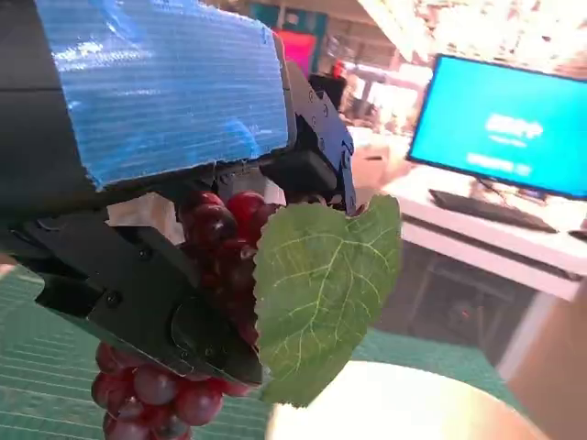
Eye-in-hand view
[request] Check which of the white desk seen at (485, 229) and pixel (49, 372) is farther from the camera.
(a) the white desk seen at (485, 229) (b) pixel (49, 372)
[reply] a
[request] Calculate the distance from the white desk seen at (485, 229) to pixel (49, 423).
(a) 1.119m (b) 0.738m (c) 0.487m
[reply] a
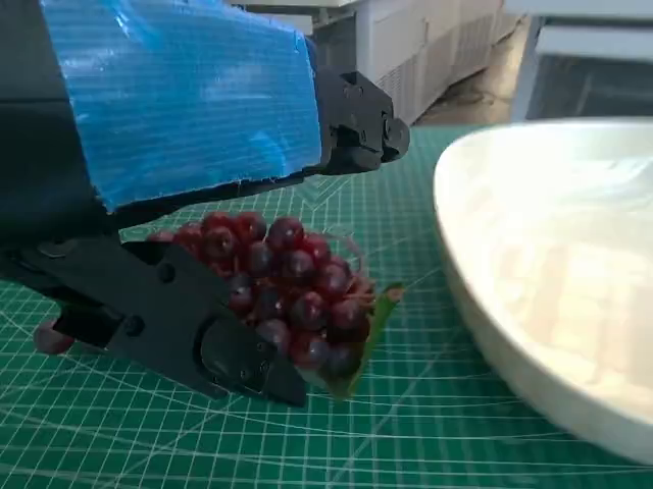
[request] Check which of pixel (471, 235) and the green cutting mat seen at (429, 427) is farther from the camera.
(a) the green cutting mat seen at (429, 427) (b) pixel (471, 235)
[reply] b
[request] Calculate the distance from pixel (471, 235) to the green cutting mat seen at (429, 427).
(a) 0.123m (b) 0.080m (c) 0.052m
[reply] a
